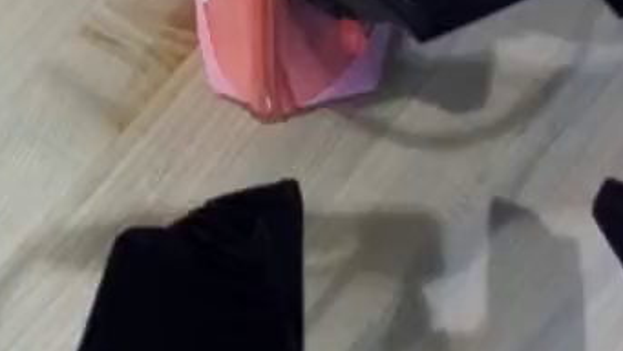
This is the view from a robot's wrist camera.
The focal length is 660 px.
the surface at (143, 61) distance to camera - 29.7 cm
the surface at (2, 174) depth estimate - 28.4 cm
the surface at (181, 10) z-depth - 30.2 cm
